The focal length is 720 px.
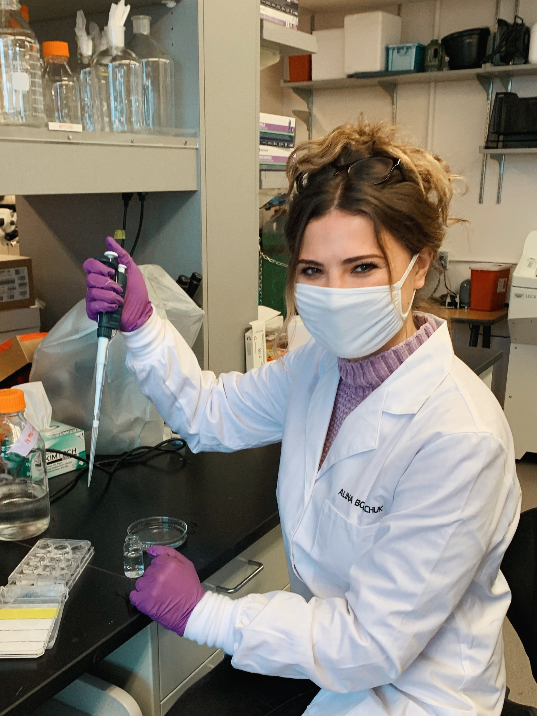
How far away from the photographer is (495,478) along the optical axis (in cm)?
93

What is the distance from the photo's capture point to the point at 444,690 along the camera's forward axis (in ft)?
3.08

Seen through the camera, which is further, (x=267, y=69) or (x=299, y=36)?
(x=267, y=69)

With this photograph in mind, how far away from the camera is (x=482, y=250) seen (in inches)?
178

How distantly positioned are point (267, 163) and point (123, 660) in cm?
145

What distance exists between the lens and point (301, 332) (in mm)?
1843

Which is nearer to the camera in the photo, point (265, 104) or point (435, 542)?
point (435, 542)

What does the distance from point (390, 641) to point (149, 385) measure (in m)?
0.65

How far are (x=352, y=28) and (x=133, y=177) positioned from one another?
320cm

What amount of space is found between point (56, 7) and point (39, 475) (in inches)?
43.2

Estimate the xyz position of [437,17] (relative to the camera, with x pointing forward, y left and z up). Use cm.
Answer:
(442, -98, 198)

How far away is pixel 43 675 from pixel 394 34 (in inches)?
170

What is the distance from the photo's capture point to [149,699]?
1.05 metres

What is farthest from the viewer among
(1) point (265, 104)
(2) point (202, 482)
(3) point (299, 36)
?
(1) point (265, 104)

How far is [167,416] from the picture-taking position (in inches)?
53.2

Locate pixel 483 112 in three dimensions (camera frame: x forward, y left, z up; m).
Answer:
(4.36, -1.24, 1.41)

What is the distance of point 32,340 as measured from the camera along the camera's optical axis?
1670 millimetres

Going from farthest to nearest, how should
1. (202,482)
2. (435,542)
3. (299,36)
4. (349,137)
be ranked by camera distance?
(299,36), (202,482), (349,137), (435,542)

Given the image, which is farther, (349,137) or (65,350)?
(65,350)

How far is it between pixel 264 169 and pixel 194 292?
0.55 m

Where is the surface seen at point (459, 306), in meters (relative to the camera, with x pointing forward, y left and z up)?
(4.26, -1.10, 0.29)

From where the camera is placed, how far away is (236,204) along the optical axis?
5.92 feet

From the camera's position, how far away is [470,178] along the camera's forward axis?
178 inches
